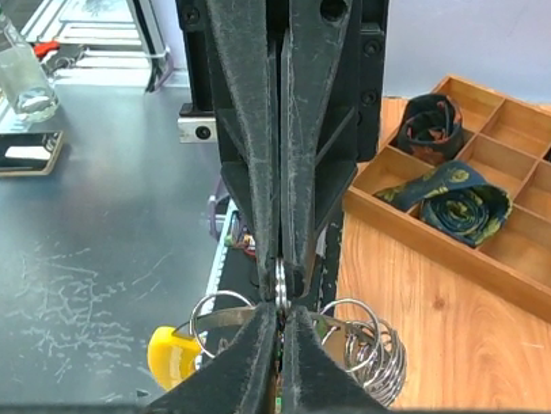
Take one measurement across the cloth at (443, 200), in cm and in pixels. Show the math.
True size ≈ 7.9 cm
Edges: (431, 225), (463, 163)
Apparent size = √((463 - 431)² + (225 - 163)²) = 70 px
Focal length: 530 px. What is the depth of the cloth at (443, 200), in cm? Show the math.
Depth = focal length · true size / apparent size = 530 · 7.9 / 70 = 59.8 cm
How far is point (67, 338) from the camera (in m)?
0.585
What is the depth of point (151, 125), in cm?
78.3
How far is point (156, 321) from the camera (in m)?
0.592
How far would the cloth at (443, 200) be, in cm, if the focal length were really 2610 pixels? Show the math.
Depth = focal length · true size / apparent size = 2610 · 7.9 / 70 = 294.6 cm
